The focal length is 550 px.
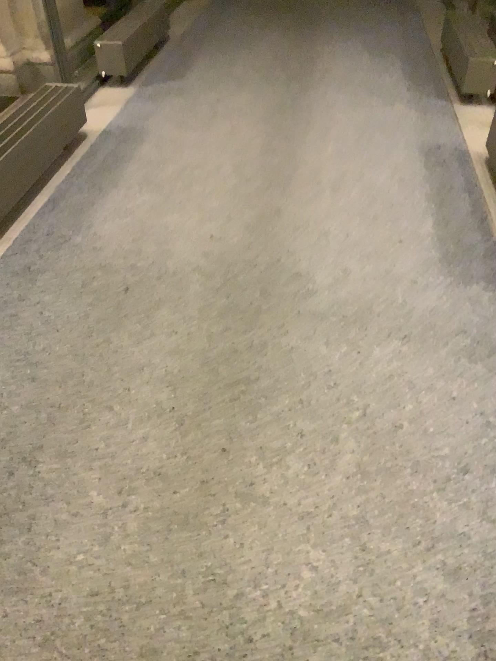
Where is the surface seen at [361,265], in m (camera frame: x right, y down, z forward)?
(0.49, -0.25, 2.33)

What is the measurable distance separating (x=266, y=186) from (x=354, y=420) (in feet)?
5.07

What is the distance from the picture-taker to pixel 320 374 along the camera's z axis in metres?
1.86

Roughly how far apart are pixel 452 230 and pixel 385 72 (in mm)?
2266

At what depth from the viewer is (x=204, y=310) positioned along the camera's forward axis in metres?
2.11

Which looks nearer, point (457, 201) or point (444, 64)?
point (457, 201)

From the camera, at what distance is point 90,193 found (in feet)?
9.09

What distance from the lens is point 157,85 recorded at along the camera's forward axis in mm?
3992

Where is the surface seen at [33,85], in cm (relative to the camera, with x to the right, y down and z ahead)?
(-146, -163, 375)

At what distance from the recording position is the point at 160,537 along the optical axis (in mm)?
1420

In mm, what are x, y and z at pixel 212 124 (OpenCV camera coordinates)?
(-222, -1264, 3461)

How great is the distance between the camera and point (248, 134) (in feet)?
11.0

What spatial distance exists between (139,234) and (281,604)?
1.70m

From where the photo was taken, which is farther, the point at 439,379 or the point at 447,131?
the point at 447,131

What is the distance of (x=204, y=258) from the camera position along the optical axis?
2.37 meters

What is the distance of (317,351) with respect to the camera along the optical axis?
1.94 m

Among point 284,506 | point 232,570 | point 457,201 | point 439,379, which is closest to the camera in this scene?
point 232,570

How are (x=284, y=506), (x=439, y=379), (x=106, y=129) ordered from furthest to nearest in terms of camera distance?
(x=106, y=129) > (x=439, y=379) > (x=284, y=506)

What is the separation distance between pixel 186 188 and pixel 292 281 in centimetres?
92

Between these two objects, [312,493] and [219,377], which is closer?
[312,493]

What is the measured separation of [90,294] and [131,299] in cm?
17

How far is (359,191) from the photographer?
2.81 m

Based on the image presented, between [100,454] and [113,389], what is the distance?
0.25m
